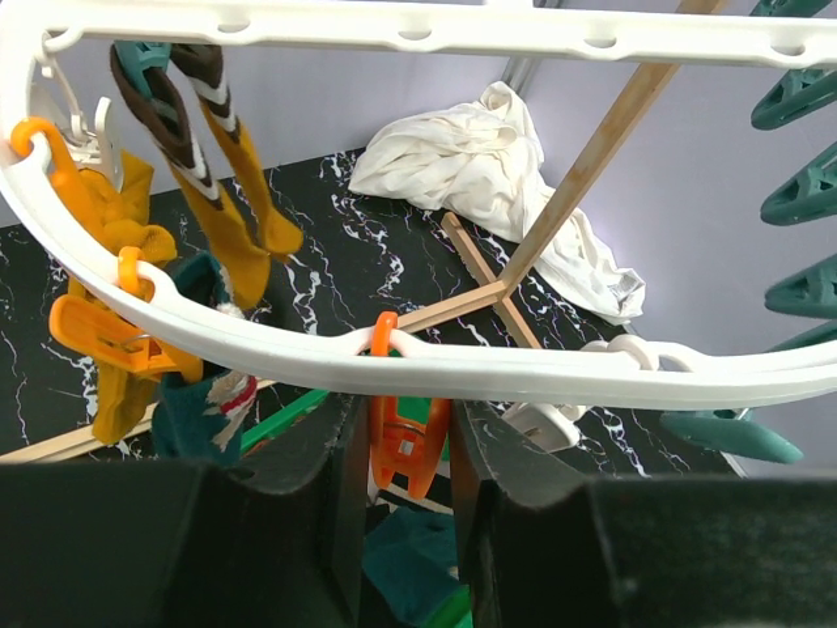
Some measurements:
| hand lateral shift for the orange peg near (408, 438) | Left by 1mm. |
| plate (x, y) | Not found. |
